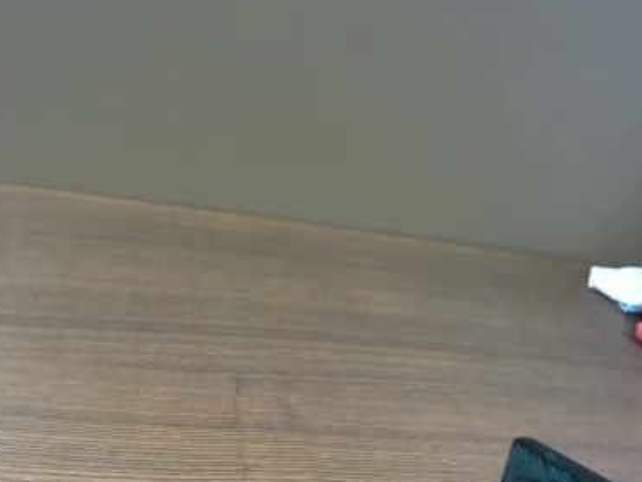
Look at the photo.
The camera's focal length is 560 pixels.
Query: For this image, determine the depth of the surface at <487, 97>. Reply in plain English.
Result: 0.642 meters, roughly.
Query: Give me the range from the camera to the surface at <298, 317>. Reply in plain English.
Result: Somewhere near 0.472 meters.
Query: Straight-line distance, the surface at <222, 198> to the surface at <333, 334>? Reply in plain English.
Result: About 0.237 meters.
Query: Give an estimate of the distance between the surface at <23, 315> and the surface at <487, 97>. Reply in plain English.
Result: Roughly 0.517 meters in a straight line.
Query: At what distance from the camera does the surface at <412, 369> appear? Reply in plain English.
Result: I'd estimate 0.451 meters.
